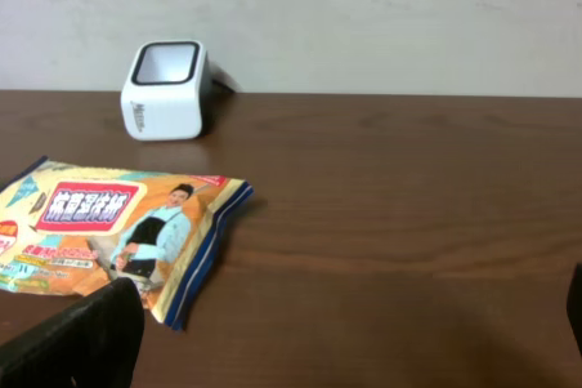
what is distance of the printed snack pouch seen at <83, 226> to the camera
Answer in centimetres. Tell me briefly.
Somewhere near 30.9 cm.
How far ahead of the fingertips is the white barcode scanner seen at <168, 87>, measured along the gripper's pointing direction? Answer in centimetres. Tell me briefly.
38.8 cm along the approach axis.
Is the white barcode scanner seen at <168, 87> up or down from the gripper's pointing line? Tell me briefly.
The gripper should go down.
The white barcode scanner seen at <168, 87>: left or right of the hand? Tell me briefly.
Should be left.
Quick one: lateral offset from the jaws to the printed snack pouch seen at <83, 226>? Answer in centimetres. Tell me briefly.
19.7 cm left, more or less.
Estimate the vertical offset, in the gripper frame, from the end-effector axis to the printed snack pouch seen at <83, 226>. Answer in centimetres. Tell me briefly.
Move the gripper 10.3 cm down.
